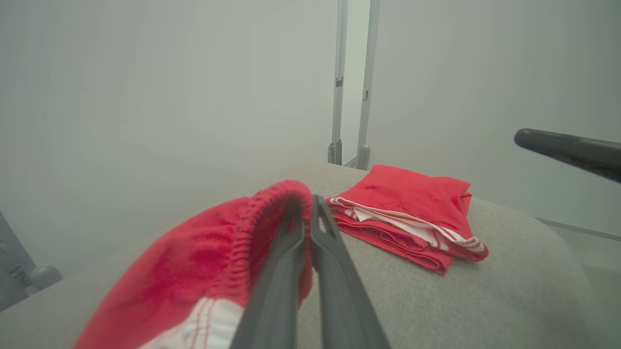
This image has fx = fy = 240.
sensor-to-spot at (188,122) distance: 22.1 in
extra camera distance the spot at (425,116) compared to the spot at (78,74): 16.0 in
proximity winner the spot at (73,100) vs the spot at (498,136): The spot at (73,100)
the spot at (557,116) depth value: 24.3 in
